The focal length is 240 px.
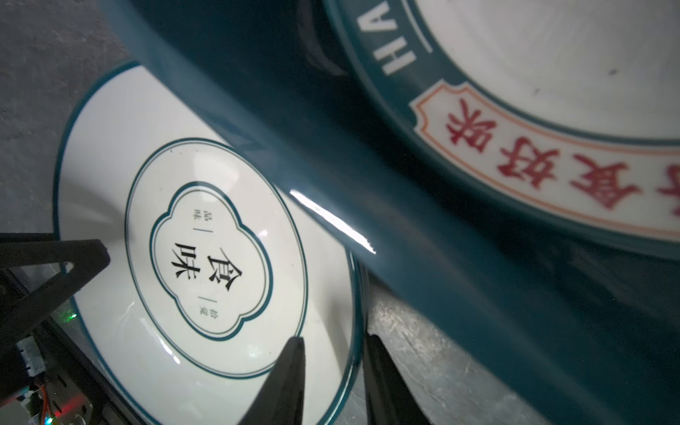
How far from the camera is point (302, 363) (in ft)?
0.290

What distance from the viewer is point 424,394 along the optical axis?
4.77 inches

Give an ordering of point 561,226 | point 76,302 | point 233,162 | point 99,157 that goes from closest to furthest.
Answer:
1. point 561,226
2. point 233,162
3. point 99,157
4. point 76,302

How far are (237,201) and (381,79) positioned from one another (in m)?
0.082

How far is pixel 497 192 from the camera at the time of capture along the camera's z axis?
0.067m

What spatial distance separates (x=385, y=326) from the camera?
0.122 metres

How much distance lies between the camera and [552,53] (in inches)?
2.82

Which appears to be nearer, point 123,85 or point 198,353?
point 123,85

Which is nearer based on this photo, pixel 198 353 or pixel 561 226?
pixel 561 226

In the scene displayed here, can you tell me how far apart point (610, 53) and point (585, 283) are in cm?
6.9

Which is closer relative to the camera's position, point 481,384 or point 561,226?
point 561,226

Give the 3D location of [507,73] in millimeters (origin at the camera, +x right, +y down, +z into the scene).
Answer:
(51, -40, 74)

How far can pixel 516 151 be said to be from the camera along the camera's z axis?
0.070 metres

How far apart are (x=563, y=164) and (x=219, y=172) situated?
12.9 cm

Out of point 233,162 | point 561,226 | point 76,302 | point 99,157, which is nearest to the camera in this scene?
point 561,226

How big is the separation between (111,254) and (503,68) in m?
0.224

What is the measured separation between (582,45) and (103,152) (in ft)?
0.717

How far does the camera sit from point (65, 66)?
16.3cm

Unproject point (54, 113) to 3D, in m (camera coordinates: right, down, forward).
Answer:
(-0.221, -0.072, 0.175)

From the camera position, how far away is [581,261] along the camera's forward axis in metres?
0.088

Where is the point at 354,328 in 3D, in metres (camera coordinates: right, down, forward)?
(0.006, 0.048, 0.106)

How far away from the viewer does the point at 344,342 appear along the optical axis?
0.358 feet

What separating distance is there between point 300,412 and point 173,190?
0.384 ft
